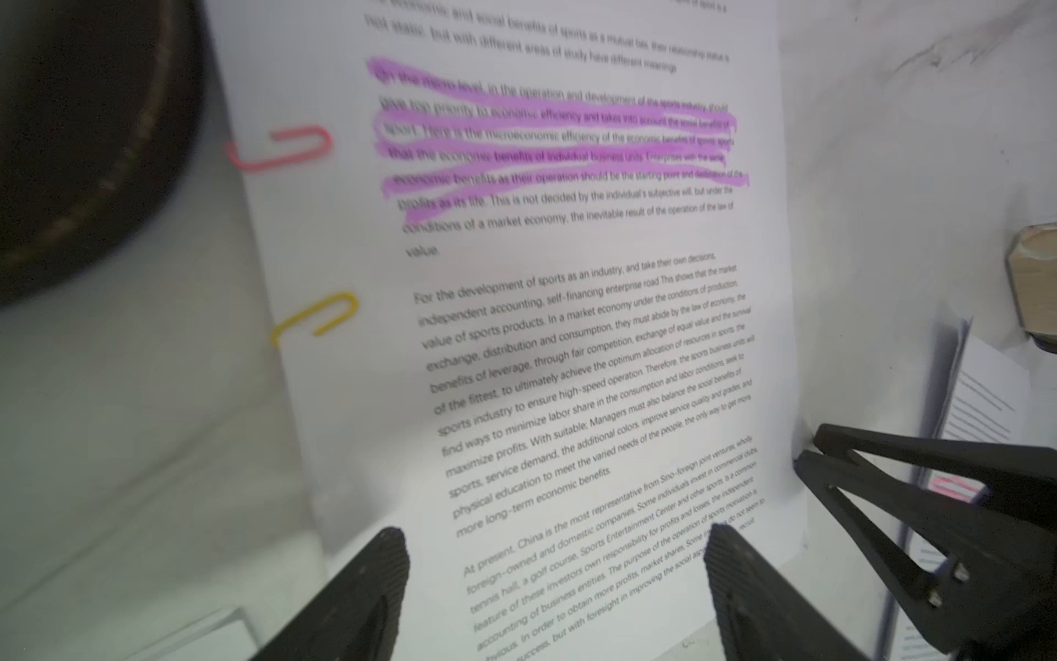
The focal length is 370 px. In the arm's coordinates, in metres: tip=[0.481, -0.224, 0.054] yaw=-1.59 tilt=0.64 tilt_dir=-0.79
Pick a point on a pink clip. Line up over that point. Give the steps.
Pink clip: at (284, 134)
Going straight down, the gripper lands at: (502, 489)
Gap right in the image ~ -0.059 m
Gap up in the image ~ 0.097 m
Image right, in the arm's axes = (cos(yaw), sin(yaw)) = (cos(-1.59), sin(-1.59)) = (-0.019, -1.000)
Image up, in the arm's axes = (-sin(yaw), cos(yaw)) = (1.000, -0.019)
Move = gap right * image right + gap up * image up = -0.059 * (-0.019, -1.000) + 0.097 * (1.000, -0.019) = (0.098, 0.057) m
Target = tip + move = (0.481, -0.224) + (0.098, 0.057) = (0.579, -0.167) m
Distance to move = sqrt(0.098**2 + 0.057**2) = 0.113 m
Lined up before moving (within 0.02 m)? 0.113 >= 0.02, so no
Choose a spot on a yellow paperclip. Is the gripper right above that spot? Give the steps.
Yellow paperclip: at (328, 301)
Going straight down, the gripper lands at: (502, 489)
Gap right in the image ~ -0.050 m
Gap up in the image ~ 0.058 m
Image right, in the arm's axes = (cos(yaw), sin(yaw)) = (cos(-1.59), sin(-1.59)) = (-0.019, -1.000)
Image up, in the arm's axes = (-sin(yaw), cos(yaw)) = (1.000, -0.019)
Move = gap right * image right + gap up * image up = -0.050 * (-0.019, -1.000) + 0.058 * (1.000, -0.019) = (0.059, 0.049) m
Target = tip + move = (0.481, -0.224) + (0.059, 0.049) = (0.540, -0.175) m
Distance to move = sqrt(0.059**2 + 0.049**2) = 0.077 m
Lined up (within 0.02 m)? 0.077 >= 0.02, so no
